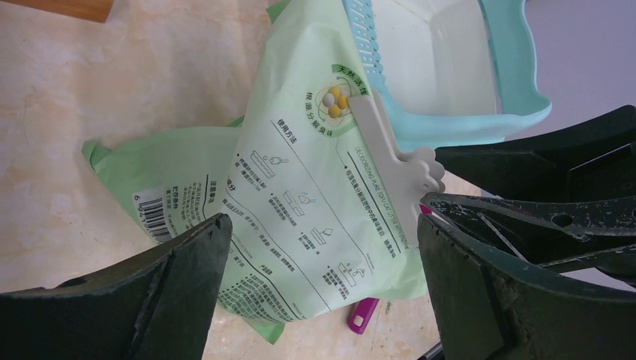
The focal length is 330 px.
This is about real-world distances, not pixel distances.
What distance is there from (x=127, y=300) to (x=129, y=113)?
272 millimetres

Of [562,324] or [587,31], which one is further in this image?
[587,31]

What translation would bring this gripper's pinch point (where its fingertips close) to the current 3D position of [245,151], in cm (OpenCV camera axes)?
(-4.9, -3.8, 5.7)

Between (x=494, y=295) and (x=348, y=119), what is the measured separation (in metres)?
0.17

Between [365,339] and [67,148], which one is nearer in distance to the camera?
[67,148]

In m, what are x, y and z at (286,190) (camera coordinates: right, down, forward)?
(-0.027, 0.007, 0.232)

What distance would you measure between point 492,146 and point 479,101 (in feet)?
1.64

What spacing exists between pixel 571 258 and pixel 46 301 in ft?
0.79

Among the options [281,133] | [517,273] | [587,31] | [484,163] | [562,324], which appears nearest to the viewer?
[562,324]

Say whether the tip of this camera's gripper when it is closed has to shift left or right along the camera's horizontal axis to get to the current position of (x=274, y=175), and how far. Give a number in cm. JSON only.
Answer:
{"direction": "left", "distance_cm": 3.3}

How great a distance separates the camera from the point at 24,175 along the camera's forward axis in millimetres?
241

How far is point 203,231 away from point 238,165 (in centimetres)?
9.5

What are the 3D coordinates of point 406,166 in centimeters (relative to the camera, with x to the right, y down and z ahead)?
(6.0, -1.0, 23.3)

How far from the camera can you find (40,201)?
0.808 ft

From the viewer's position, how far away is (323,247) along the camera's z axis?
274 mm

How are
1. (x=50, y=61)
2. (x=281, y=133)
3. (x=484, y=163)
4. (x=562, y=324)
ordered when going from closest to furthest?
(x=562, y=324) < (x=281, y=133) < (x=484, y=163) < (x=50, y=61)

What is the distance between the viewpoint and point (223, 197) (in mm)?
215

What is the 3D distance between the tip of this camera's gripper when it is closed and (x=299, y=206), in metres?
0.09

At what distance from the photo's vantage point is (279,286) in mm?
267

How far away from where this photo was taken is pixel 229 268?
0.805 ft

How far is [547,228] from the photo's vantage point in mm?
199

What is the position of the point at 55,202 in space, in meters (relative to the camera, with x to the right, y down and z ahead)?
(-0.211, 0.017, 0.252)

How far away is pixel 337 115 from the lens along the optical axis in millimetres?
222

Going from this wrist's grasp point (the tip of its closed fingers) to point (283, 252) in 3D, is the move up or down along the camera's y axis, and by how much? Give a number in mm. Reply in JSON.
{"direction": "down", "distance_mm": 38}

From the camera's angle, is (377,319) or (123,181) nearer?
(123,181)

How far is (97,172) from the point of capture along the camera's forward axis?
10.65 inches

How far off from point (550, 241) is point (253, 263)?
0.670ft
